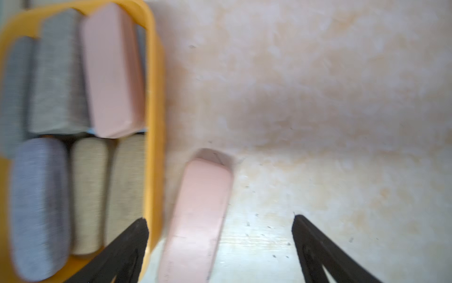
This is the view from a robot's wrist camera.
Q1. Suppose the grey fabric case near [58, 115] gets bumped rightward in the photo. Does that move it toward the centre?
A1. Yes

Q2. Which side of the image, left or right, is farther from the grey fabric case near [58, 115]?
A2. Right

